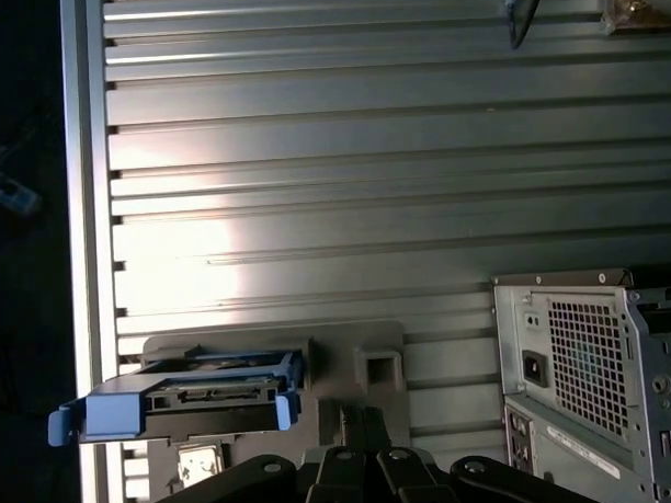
i need the depth for the grey holder at (377, 370)
(in cm)
About 35.2cm.
Could you work out the distance between pixel (513, 442) and the grey holder at (377, 370), in cm?
About 12.6cm.
which is nearer, pixel (513, 442) or the disk at (208, 400)
The disk at (208, 400).
How far away does pixel (565, 264) sit from the point where this was shot, in cm?
About 38.2cm.
how much farther is pixel (29, 365) compared to pixel (252, 37)
(in cm)
About 75.0cm.
